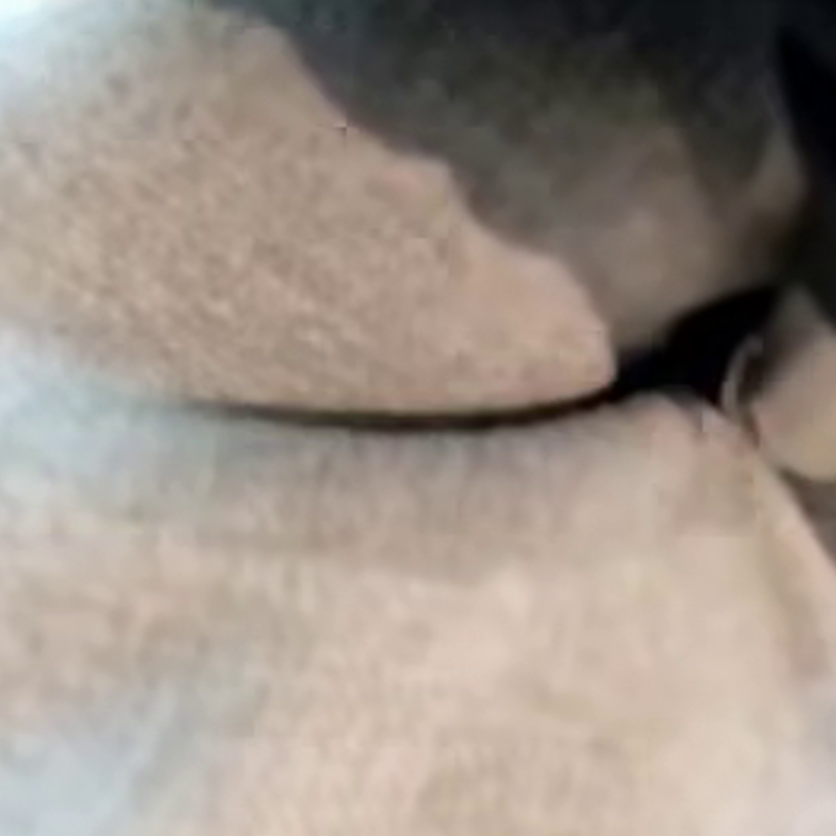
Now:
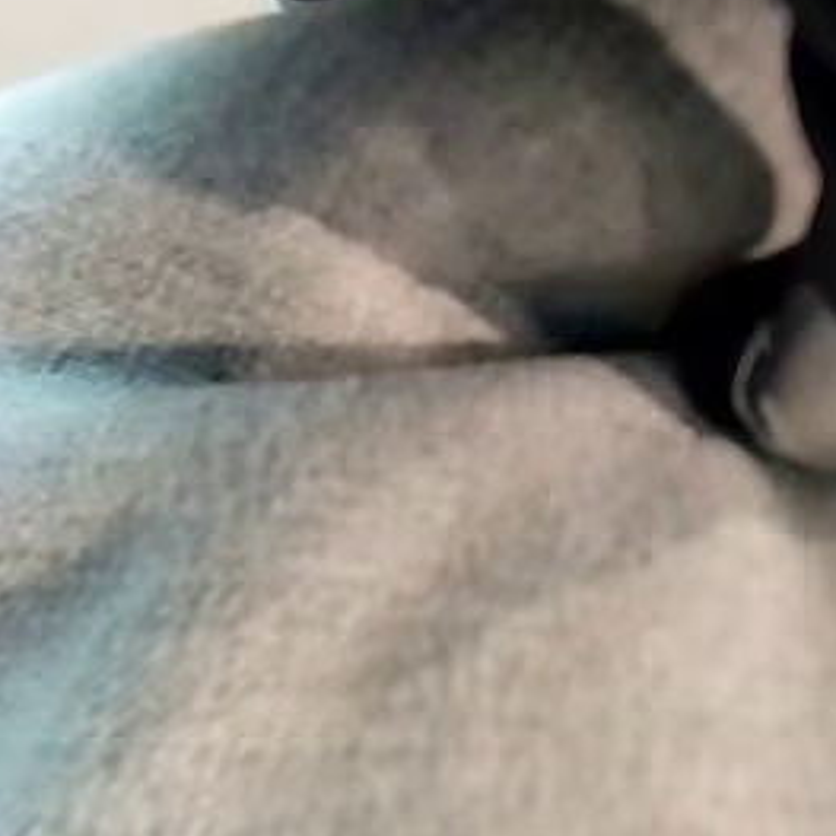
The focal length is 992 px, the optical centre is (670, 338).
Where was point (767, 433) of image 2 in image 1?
moved
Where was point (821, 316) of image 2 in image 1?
on the gripper
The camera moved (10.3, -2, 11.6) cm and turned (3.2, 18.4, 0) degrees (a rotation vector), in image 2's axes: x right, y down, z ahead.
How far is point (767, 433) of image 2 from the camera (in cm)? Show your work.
Same point in image 1: it moved, so can't triangulate
Estimated depth ≈ 9.3 cm
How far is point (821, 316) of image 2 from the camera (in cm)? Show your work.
Same point in image 1: it moves with the camera, so can't triangulate
Estimated depth ≈ 8.2 cm
